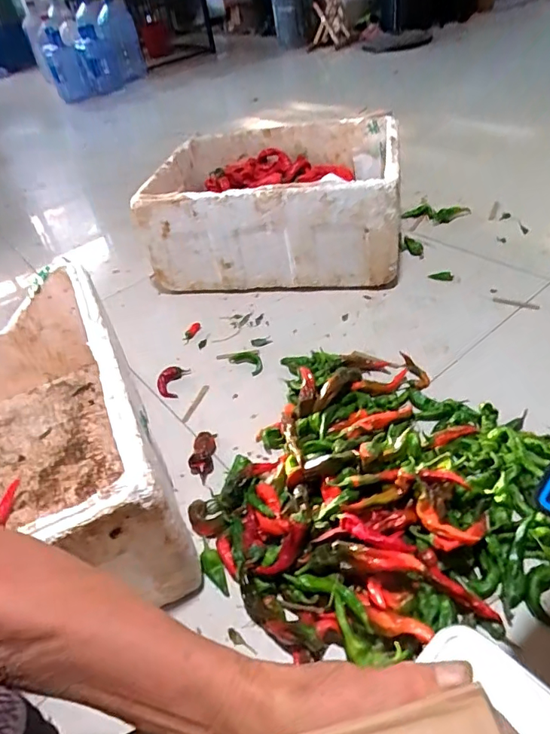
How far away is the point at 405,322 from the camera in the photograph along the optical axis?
3.534 feet

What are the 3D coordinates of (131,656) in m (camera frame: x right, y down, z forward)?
(-0.078, 0.157, 0.265)

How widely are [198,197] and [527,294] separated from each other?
0.761 m

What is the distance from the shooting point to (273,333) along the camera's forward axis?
1.089 m

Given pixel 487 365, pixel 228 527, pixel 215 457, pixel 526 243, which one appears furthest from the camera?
pixel 526 243

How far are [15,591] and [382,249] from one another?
99.1cm

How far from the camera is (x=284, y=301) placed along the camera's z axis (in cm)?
115.7

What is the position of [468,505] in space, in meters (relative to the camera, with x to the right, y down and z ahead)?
(0.276, 0.197, 0.696)

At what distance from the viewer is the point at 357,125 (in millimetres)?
1396

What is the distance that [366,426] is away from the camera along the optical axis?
800 millimetres

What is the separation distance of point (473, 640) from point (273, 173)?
125.5 cm

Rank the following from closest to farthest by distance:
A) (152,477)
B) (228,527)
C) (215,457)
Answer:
(152,477), (228,527), (215,457)

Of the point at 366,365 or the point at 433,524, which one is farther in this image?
the point at 366,365

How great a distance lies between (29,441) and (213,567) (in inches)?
17.84

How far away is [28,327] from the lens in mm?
942

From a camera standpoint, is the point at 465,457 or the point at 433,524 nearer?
the point at 433,524

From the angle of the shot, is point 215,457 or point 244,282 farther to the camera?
point 244,282

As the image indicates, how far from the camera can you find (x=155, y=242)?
1214 millimetres

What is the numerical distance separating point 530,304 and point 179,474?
2.669 feet

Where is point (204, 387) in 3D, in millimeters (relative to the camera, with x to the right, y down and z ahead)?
(-139, 41, 961)

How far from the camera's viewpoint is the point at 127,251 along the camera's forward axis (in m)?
1.344

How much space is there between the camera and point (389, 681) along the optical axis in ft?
0.823

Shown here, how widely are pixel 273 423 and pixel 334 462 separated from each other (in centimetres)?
21.1
